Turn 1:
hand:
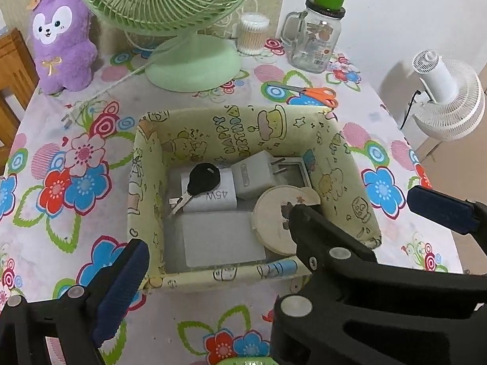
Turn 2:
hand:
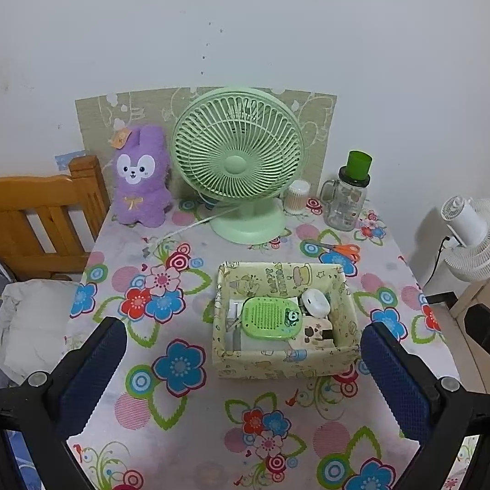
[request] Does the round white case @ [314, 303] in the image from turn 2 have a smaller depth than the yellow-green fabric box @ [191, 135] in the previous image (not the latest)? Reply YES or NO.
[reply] NO
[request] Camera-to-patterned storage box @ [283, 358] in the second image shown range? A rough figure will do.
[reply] ~32 centimeters
